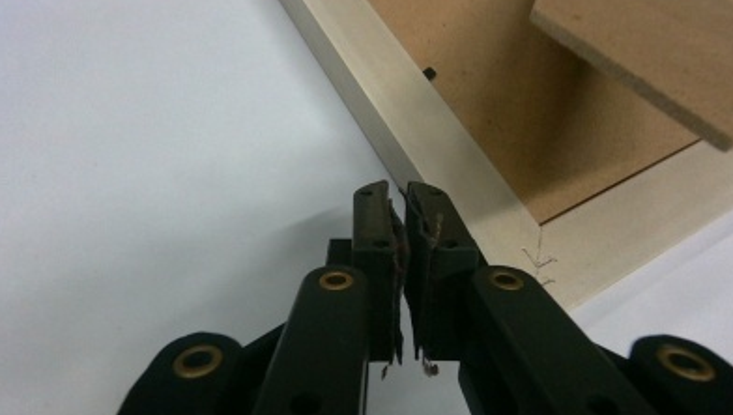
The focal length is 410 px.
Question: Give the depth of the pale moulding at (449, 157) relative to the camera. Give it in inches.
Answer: 5.2

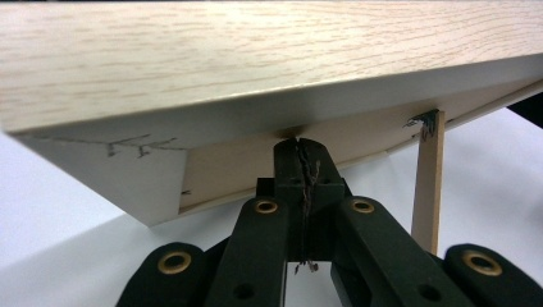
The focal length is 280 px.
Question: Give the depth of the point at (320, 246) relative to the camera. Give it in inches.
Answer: 3.3

